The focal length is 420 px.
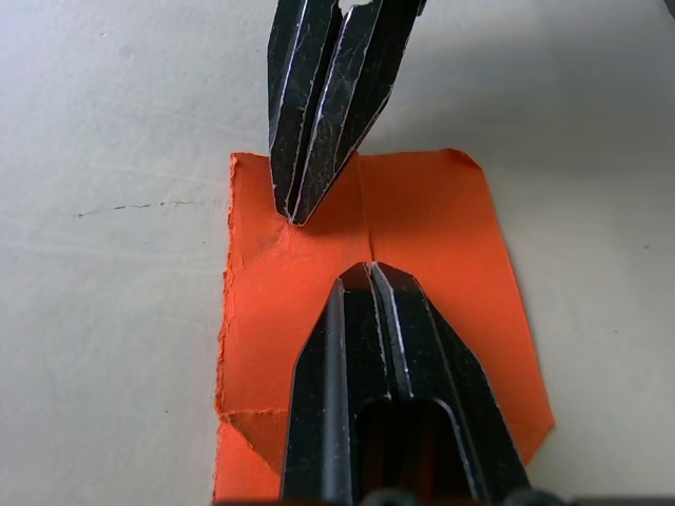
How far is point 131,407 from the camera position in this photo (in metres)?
0.091

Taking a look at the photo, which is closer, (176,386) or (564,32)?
(176,386)

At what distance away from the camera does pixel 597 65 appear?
14.6 cm

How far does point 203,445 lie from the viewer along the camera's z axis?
0.086m

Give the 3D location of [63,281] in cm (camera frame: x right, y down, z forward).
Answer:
(-7.1, 0.8, 10.6)

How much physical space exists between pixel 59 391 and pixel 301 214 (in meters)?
0.069

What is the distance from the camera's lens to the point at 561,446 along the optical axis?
0.088 meters

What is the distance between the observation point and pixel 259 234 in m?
0.111

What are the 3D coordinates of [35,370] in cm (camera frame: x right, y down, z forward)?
(-7.0, 2.8, 9.5)

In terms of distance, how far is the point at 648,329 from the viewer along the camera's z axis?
10.0 cm

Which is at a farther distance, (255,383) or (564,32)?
(564,32)

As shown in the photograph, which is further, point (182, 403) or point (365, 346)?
point (182, 403)

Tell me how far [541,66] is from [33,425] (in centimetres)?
18.2

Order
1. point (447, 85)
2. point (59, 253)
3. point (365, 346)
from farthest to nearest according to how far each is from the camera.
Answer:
1. point (447, 85)
2. point (59, 253)
3. point (365, 346)

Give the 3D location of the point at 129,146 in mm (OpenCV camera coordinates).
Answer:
(-65, -33, 129)

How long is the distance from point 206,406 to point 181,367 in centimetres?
1.1

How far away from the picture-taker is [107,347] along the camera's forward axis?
9.7cm

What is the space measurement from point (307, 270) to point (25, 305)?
0.071m

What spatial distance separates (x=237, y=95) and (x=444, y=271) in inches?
3.57

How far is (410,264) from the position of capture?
0.104 m

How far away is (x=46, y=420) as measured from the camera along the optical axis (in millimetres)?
89

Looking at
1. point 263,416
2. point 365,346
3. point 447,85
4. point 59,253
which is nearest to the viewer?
point 365,346
